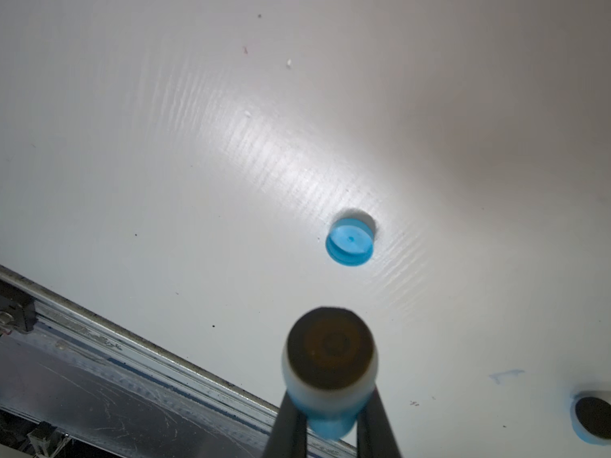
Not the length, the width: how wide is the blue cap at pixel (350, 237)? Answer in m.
0.025 m

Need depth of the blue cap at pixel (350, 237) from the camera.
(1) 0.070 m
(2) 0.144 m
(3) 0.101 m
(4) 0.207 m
2

